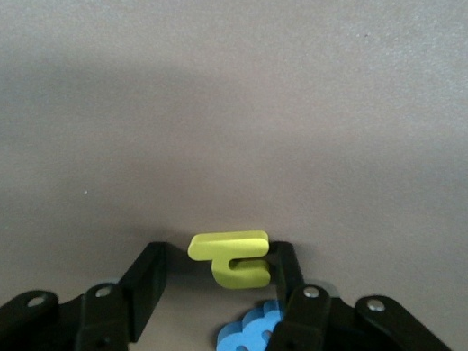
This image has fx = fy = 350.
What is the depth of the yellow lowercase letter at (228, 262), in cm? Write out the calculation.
Physical size ≈ 2.4 cm
Edge pixels: (227, 232), (230, 288)
Size in pixels = √((230 - 227)² + (288 - 232)²) = 56 px
Depth = focal length × physical size / size in pixels = 350 × 2.4 / 56 = 15.0 cm
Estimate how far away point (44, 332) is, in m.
0.10
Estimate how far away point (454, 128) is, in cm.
14.2
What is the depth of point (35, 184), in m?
0.14
